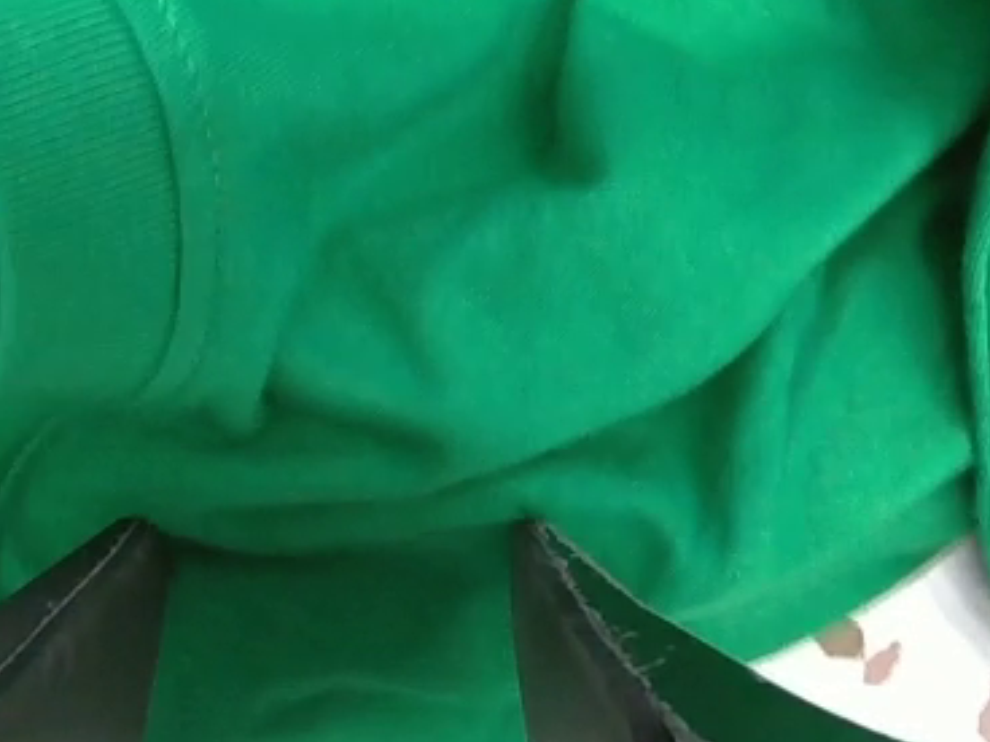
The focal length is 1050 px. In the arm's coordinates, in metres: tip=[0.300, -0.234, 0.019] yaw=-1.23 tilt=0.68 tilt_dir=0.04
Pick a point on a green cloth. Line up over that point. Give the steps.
Green cloth: at (316, 146)
Spot straight below the gripper: (333, 544)
Offset right in the picture ≈ -0.004 m
Offset up in the picture ≈ 0.054 m
Picture right, in the arm's axes = (cos(yaw), sin(yaw)) = (cos(-1.23), sin(-1.23)) = (0.334, -0.942)
Picture up, in the arm's axes = (-sin(yaw), cos(yaw)) = (0.942, 0.334)
Move = offset right · picture right + offset up · picture up = -0.004 · (0.334, -0.942) + 0.054 · (0.942, 0.334) = (0.050, 0.022) m
New position = tip + move = (0.300, -0.234) + (0.050, 0.022) = (0.350, -0.212) m
Distance to move = √(0.050² + 0.022²) = 0.055 m
Lined up before the move (within 0.02 m)? 0.055 ≥ 0.02, so no
